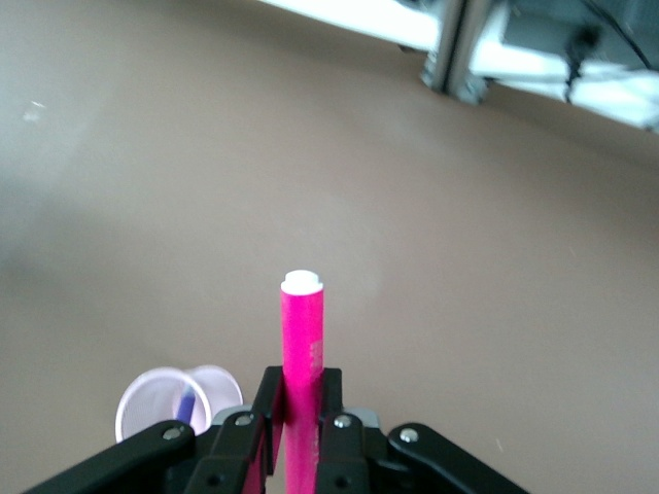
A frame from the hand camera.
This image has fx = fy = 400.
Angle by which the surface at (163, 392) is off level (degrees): 47
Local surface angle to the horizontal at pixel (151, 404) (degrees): 51
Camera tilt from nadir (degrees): 14
